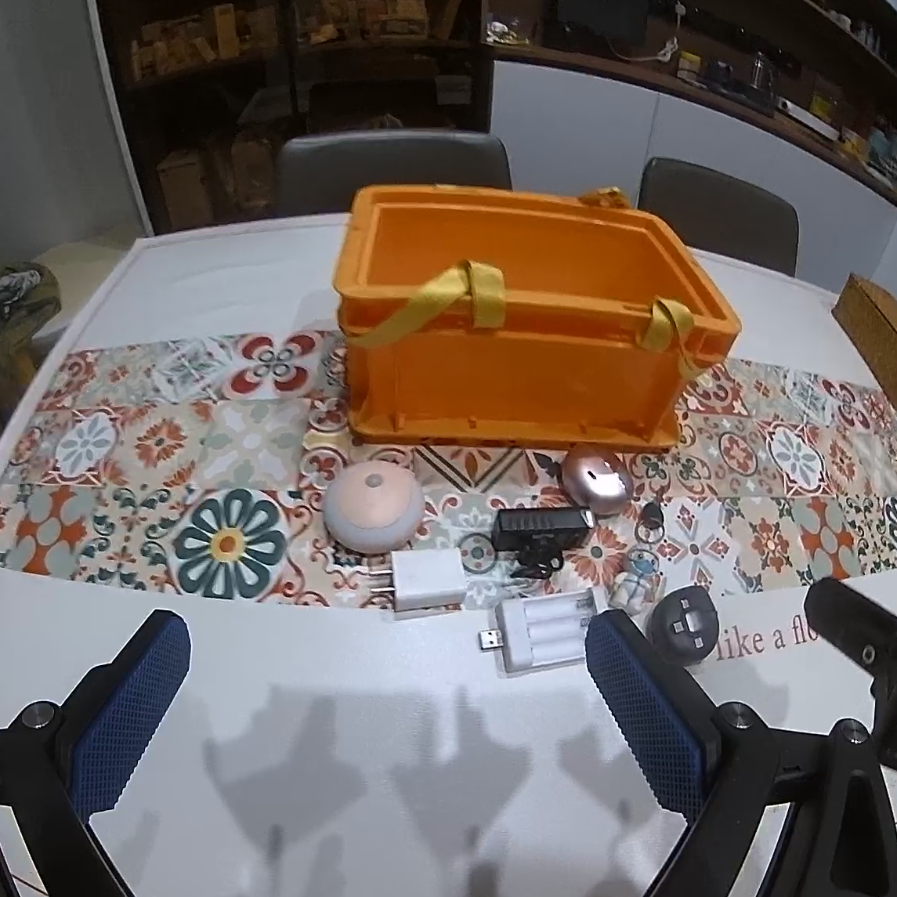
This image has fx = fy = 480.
### If the white plug were moved slightly leftward in the frame, would it get farther from the black round disc in the image?
Yes.

### Of the black adapter and the round pink lamp, how many sit further left in the photo than the round pink lamp: one or none?
None.

### If the image is given a quarter turn clockwise, would the black round disc end up above or below the white plug?
Below.

